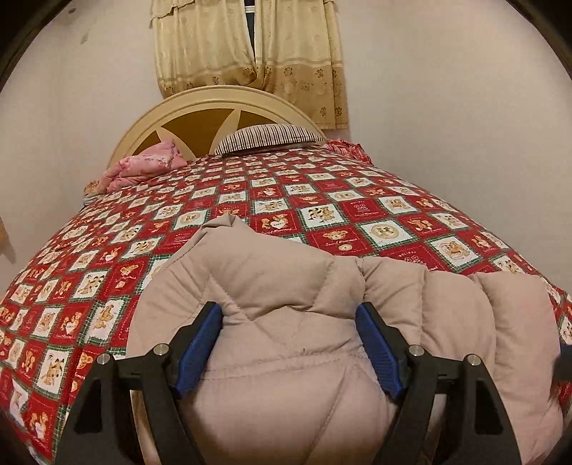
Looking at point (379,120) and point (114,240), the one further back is point (379,120).
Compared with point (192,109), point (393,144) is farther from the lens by 0.42 m.
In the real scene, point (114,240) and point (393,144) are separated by 2.09 m, point to point.
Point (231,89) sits 1.25 m from the camera.
